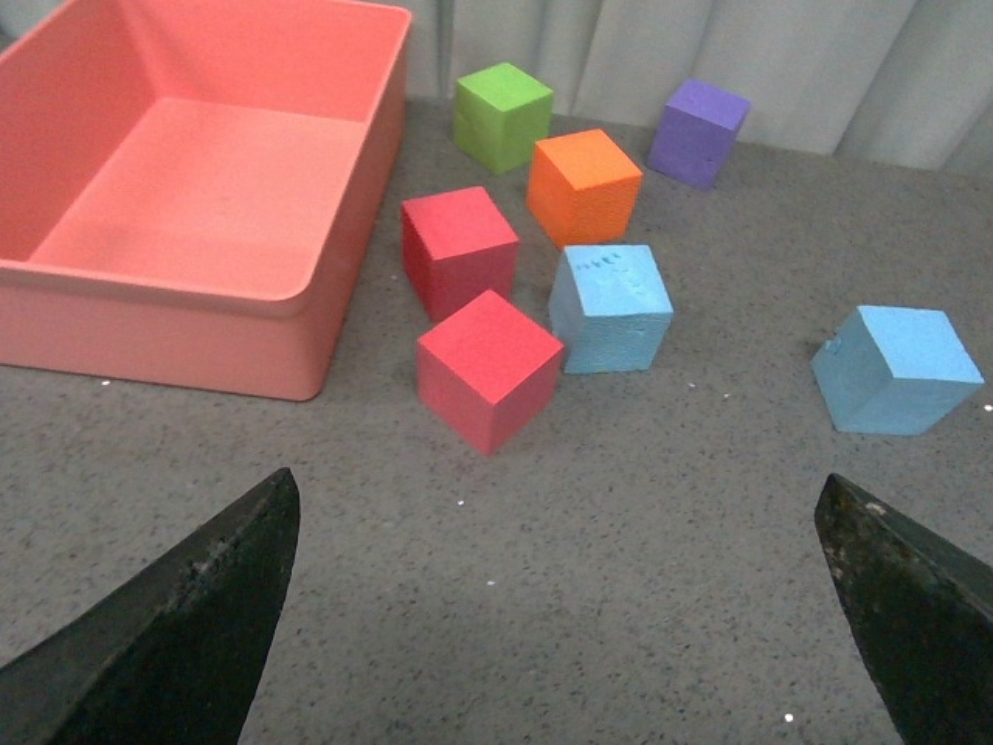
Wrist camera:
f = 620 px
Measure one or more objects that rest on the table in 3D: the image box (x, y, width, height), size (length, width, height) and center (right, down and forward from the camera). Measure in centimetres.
- red cube: [417, 290, 146, 165], [6.4, 6.2, 5.7], [-0.5, 0.5, 36.4] cm

